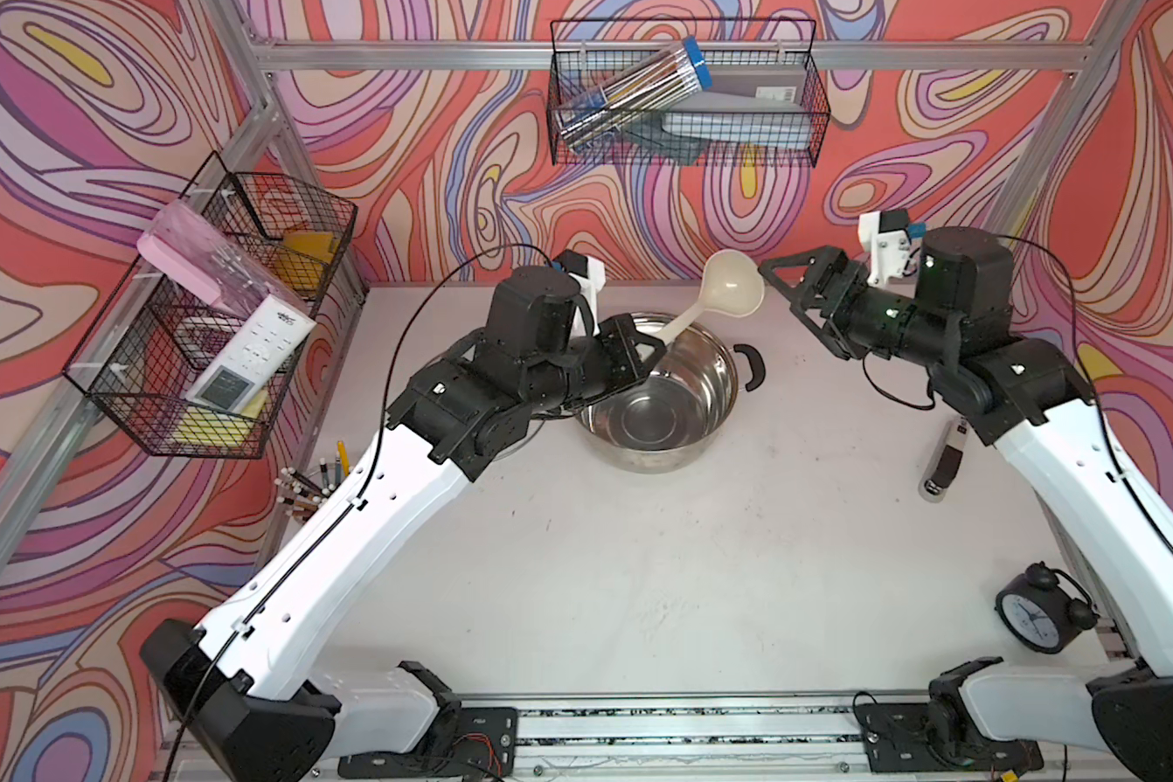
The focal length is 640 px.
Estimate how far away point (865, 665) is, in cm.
80.8
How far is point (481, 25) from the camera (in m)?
0.905
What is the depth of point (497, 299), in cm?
48.9
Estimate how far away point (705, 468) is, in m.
0.976
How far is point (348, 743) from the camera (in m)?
0.525
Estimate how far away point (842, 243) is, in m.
1.208
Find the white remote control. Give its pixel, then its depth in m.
(265, 340), 0.693 m
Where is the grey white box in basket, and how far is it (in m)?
(762, 104), 0.900 m
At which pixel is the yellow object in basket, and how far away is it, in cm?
(301, 256), 79.2 cm
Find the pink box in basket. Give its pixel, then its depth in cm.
(179, 236), 75.2 cm
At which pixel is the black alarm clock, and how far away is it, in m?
(1017, 602), 0.813 m
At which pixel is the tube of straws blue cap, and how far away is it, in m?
(680, 72), 0.789 m
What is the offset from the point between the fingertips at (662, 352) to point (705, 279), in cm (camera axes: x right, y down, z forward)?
6.1, -9.2, 14.2
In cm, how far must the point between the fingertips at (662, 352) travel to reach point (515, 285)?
23.2
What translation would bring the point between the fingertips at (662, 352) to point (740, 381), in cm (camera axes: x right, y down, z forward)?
12.6, 4.6, 26.3
